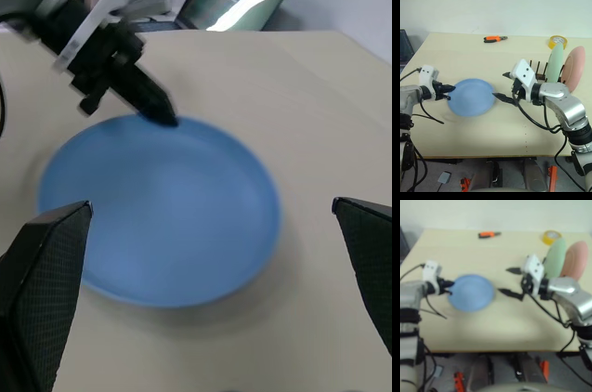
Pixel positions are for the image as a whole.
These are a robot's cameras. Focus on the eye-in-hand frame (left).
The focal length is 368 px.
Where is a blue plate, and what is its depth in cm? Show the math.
Pixel: (161, 209)
Edges: (39, 207), (279, 216)
Apparent span = sqrt((279 - 39)^2 + (216 - 207)^2) = 240 px
Actual span: about 19.1 cm
Distance = focal length * actual span / apparent span = 368 * 19.1 / 240 = 29.3 cm
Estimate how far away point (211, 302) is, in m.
0.247
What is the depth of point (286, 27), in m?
0.856
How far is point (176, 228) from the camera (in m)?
0.292
